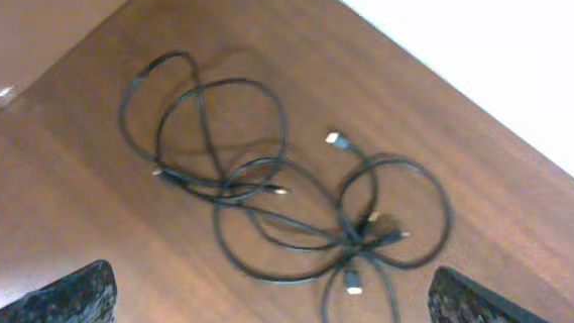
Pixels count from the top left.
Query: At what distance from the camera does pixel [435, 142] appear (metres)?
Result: 0.458 metres
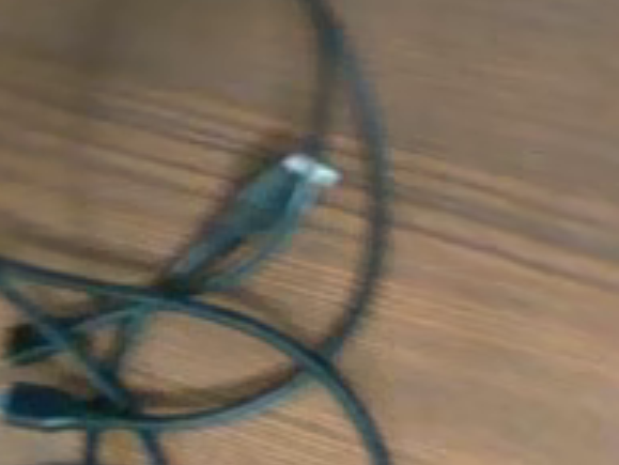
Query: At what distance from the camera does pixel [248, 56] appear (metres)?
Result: 0.403 metres
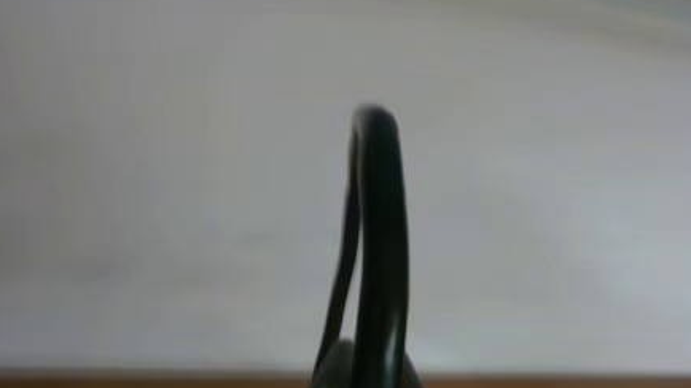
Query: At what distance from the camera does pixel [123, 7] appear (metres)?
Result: 0.267 metres
